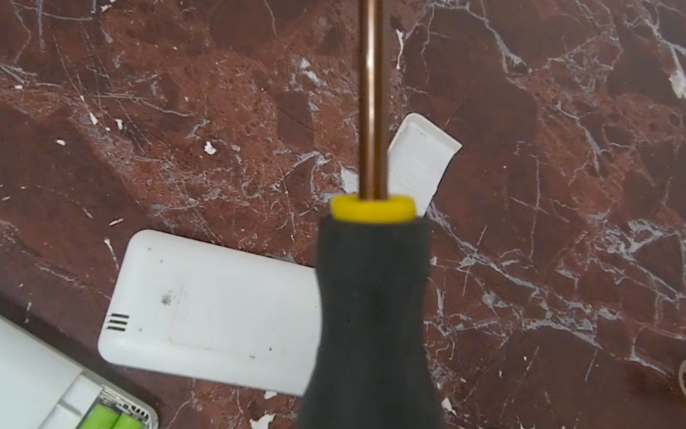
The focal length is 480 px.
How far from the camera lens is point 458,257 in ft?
0.882

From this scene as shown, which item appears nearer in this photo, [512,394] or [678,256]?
[512,394]

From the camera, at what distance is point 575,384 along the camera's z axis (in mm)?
269

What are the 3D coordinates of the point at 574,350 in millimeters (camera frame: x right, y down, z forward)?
(136, 75, 275)

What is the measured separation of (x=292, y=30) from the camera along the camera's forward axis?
27.8cm

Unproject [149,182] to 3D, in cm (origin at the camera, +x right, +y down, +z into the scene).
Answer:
(-9.1, -1.4, 23.1)

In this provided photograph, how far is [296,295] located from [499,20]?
0.775 ft

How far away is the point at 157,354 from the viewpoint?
0.197 meters

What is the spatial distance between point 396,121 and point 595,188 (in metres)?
0.146

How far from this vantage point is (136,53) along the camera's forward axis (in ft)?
0.812

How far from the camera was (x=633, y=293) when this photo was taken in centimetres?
30.0

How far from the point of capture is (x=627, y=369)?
282mm

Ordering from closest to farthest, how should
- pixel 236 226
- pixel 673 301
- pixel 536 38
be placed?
pixel 236 226 → pixel 673 301 → pixel 536 38

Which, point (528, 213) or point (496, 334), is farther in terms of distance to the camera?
point (528, 213)

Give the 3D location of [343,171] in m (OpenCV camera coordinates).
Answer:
(0.001, -0.022, 0.263)

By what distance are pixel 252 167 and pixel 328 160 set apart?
1.63 inches

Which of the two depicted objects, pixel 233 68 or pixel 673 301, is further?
pixel 673 301

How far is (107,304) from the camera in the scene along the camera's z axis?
0.212 meters

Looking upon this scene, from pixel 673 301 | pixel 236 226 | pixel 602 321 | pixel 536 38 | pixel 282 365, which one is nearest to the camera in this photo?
pixel 282 365

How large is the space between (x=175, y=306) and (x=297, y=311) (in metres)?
0.052

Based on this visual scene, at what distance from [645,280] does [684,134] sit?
128 millimetres

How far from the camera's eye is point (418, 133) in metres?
0.274

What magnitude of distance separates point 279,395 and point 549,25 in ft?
0.987
